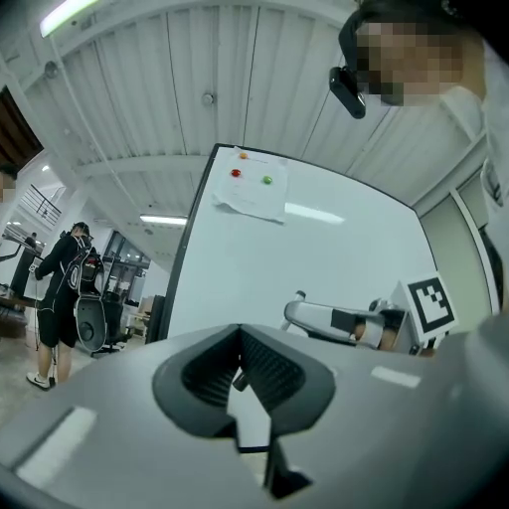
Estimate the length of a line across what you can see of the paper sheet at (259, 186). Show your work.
Physical size ≈ 19.6 cm
Endpoints: (221, 177), (286, 193)
Size in the image = √((286 - 221)² + (193 - 177)²) = 67 px
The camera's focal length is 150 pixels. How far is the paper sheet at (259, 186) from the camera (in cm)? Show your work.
Depth = focal length · physical size / size in the image = 150 · 19.6 / 67 = 43.9 cm
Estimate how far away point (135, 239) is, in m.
3.007
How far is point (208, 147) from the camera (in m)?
1.499
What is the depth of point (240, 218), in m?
0.365
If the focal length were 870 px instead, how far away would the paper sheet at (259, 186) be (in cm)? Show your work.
Depth = focal length · physical size / size in the image = 870 · 19.6 / 67 = 254.5 cm
